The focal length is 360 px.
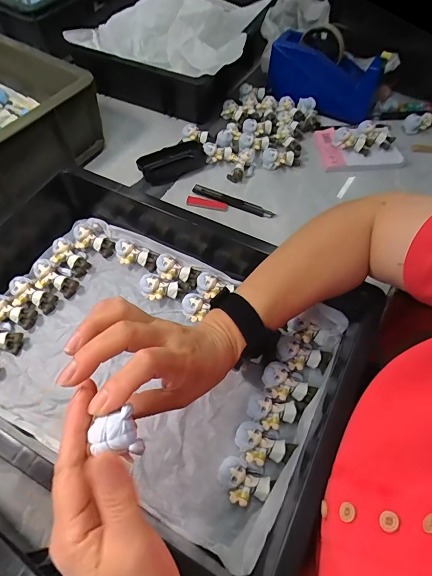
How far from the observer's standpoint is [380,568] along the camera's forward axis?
0.669 feet

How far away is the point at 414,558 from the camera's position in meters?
0.196

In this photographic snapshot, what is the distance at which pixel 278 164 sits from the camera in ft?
1.844

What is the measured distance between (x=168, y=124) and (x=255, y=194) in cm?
22.4

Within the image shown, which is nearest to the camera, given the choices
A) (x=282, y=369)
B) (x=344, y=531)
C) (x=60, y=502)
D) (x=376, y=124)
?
(x=60, y=502)

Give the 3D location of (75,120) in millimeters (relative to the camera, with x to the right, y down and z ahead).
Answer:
(-218, -260, 550)

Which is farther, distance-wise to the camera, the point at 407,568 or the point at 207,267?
the point at 207,267

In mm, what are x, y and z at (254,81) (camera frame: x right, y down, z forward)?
(68, -364, 626)

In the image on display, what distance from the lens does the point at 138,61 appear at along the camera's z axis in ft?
1.897

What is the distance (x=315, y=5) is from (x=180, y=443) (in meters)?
0.623

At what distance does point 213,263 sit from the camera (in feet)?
1.575

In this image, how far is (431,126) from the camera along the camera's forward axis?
536 mm

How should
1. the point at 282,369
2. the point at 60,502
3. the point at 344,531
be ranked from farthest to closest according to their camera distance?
1. the point at 282,369
2. the point at 344,531
3. the point at 60,502

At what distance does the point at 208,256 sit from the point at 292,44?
13.86 inches

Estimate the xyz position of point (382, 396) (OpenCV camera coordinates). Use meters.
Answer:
(0.116, 0.075, 0.248)

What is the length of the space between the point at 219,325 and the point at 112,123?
0.487 m

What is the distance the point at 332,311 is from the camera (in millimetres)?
414

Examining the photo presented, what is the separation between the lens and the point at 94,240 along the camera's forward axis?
499mm

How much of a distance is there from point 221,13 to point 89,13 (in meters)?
0.315

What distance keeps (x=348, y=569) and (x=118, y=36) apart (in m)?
0.741

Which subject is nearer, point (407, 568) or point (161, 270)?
point (407, 568)

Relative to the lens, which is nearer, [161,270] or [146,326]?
[146,326]

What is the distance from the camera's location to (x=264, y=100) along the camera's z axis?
1.990ft
